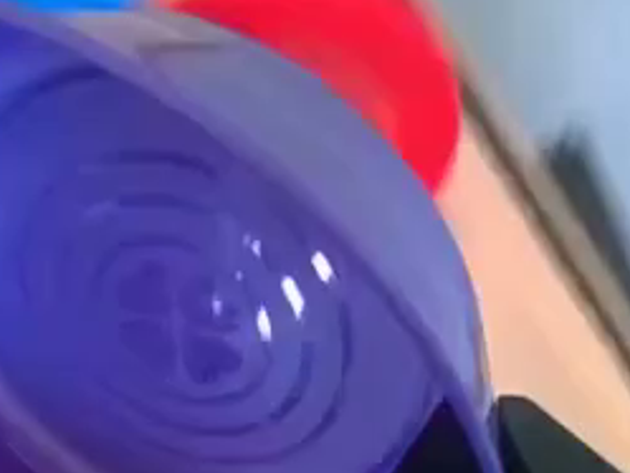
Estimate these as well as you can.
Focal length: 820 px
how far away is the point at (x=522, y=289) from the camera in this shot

Maybe 0.372 m.

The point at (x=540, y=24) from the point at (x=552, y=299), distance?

It comes to 1.157 m.

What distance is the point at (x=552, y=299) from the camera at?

It's roughly 0.372 m from the lens.

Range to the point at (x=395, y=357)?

Looks like 0.126 m.

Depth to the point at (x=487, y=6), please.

Depth: 1.424 m.

